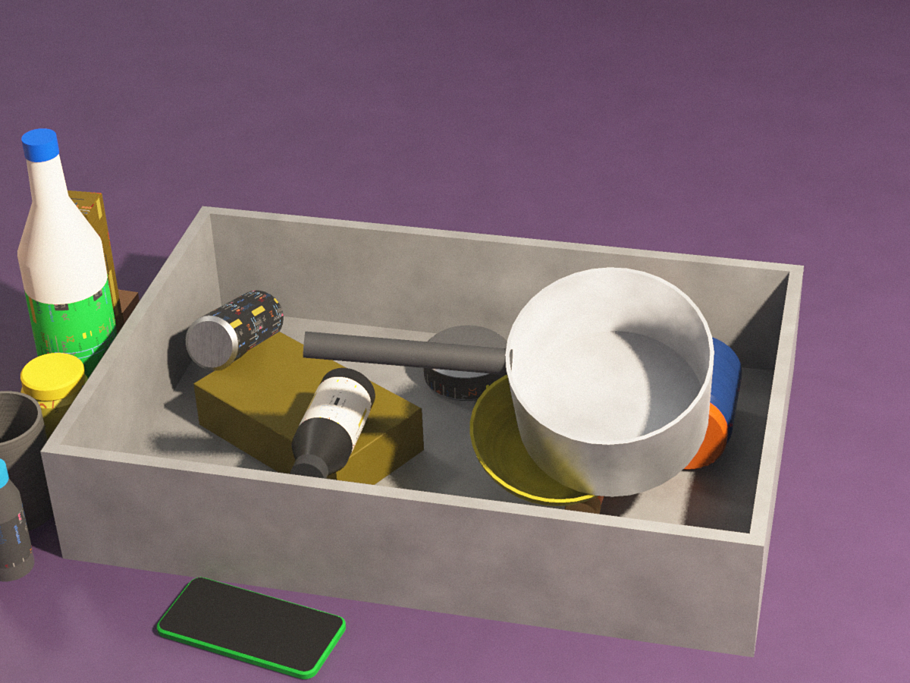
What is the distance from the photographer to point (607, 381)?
1.574m

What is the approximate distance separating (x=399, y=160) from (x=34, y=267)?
0.617 m

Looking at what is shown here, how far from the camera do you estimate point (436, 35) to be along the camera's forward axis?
7.876ft

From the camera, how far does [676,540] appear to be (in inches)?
55.49

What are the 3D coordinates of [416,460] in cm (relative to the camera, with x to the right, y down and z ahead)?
(-3.5, 11.0, 167.4)

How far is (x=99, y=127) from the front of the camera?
2.220m

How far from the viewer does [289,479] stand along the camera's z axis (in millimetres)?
1475

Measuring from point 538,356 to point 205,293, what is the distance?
1.361 ft

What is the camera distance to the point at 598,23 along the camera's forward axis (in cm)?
241.4

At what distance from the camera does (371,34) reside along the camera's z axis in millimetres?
2408

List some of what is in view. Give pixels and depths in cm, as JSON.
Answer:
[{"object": "can", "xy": [233, 329], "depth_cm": 170.0}, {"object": "box", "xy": [279, 401], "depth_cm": 167.0}]

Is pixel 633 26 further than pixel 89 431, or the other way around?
pixel 633 26

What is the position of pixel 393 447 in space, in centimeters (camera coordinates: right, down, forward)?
(-5.6, 9.6, 164.6)

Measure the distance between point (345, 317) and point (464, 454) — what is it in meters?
0.249

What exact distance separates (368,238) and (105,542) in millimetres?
418

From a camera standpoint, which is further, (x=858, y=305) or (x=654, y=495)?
(x=858, y=305)

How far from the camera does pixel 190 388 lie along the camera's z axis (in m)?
1.774

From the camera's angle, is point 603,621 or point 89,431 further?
point 89,431
